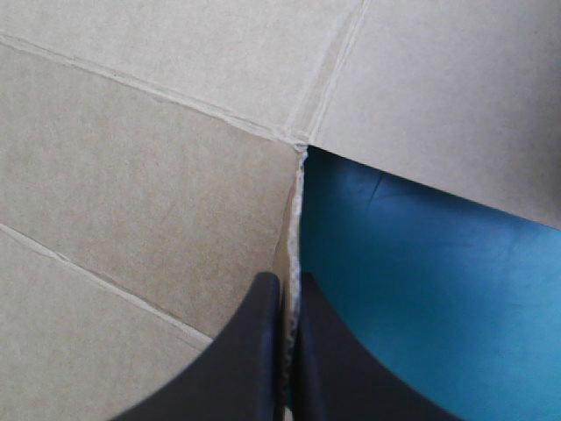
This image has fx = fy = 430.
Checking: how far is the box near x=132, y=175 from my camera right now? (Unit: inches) Roughly 9.0 inches.
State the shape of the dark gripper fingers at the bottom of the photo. They are narrow near the top and widen toward the bottom, like tapered wedges.
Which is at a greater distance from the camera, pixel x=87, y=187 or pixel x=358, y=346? Pixel x=87, y=187.
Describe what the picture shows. A close-up of creased brown cardboard with a blue surface showing beside it and dark, blurry gripper fingers at the bottom edge.
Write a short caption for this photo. Creased cardboard over a blue surface
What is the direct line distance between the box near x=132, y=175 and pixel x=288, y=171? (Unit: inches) Roughly 3.3 inches.
